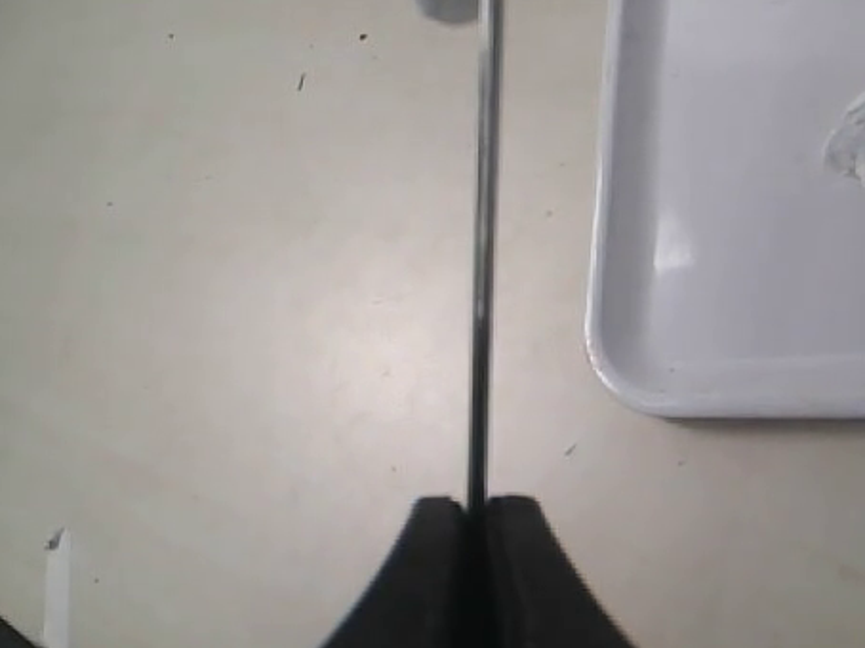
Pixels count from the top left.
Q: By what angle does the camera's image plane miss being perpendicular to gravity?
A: Around 44 degrees.
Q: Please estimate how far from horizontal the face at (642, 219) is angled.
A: Around 21 degrees.
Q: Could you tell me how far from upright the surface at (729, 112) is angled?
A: Around 89 degrees.
